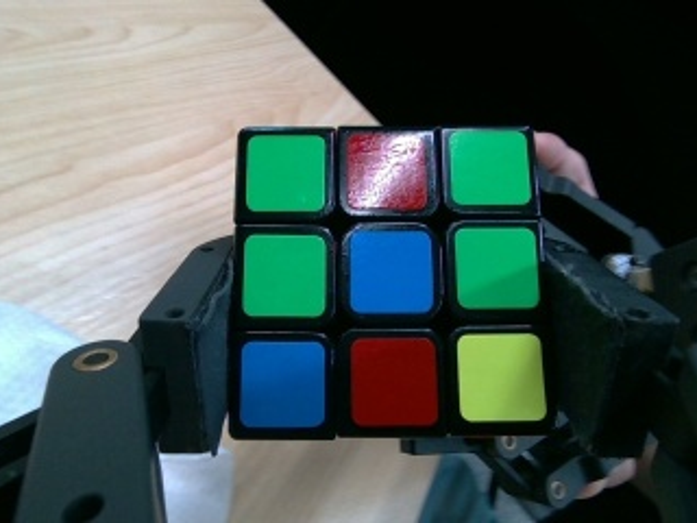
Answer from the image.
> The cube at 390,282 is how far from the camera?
8.9 cm, roughly.
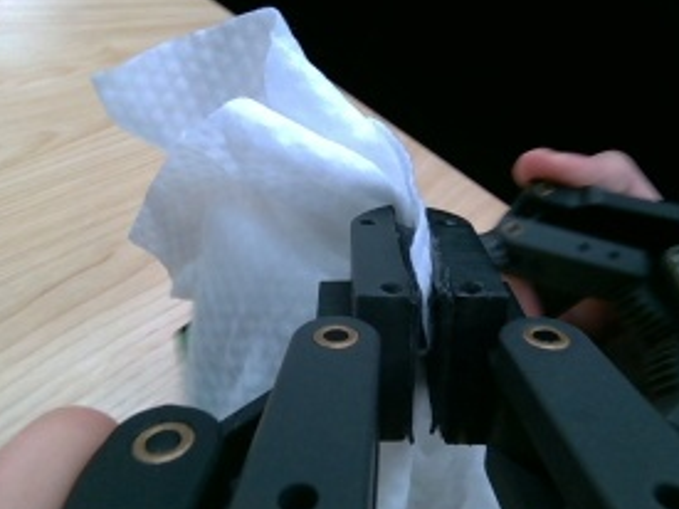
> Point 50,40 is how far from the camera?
38.9 cm, roughly.
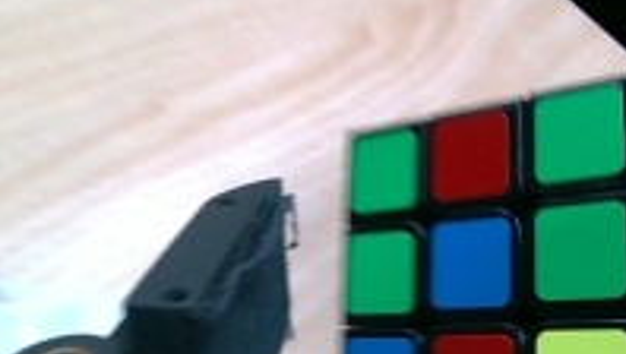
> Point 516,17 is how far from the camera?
43.8 cm, roughly.
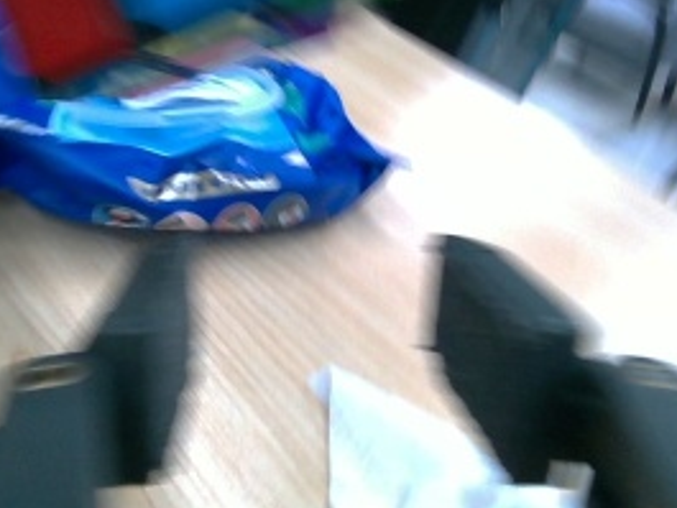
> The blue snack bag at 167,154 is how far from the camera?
21.3 cm, roughly.
